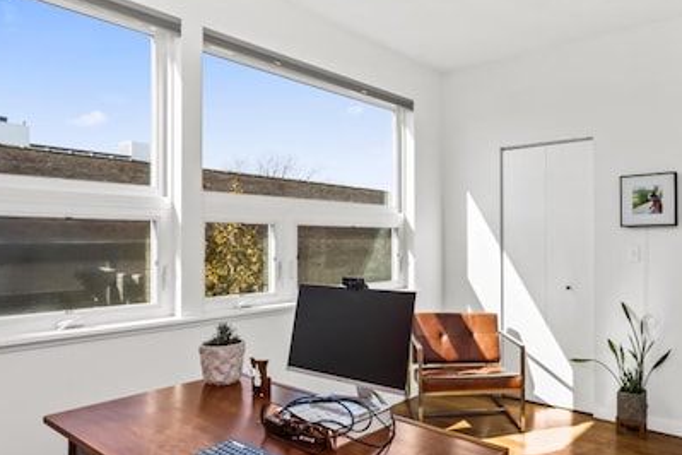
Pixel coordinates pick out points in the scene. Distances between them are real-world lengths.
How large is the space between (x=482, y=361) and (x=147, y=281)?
7.78 feet

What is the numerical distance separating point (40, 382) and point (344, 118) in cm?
256

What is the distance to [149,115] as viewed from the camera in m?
3.04

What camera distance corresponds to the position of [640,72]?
3.49 meters

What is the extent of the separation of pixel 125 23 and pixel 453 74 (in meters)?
2.77

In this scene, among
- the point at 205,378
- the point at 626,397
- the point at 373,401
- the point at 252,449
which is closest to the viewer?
the point at 252,449

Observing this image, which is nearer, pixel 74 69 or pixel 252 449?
pixel 252 449

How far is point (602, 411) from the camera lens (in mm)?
3627

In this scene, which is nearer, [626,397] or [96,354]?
[96,354]

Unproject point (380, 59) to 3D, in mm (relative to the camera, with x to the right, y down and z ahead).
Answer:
(325, -1318, 4161)

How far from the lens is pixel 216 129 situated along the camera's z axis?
3322 millimetres

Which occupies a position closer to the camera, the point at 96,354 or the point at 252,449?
the point at 252,449

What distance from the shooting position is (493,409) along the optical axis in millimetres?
3875

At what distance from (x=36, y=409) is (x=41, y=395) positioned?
6 centimetres

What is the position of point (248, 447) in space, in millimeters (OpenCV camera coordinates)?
(-250, 617, 1539)

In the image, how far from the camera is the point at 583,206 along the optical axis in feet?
12.5

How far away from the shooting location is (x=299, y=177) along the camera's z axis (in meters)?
3.76

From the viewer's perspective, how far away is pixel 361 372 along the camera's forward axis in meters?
1.77

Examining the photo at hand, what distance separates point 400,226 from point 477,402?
1553 mm

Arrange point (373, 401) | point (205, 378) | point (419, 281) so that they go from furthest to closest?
point (419, 281), point (205, 378), point (373, 401)

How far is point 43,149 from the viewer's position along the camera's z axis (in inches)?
104

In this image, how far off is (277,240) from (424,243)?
1476 mm

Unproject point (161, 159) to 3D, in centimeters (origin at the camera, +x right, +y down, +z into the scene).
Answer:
(-94, -36, 303)
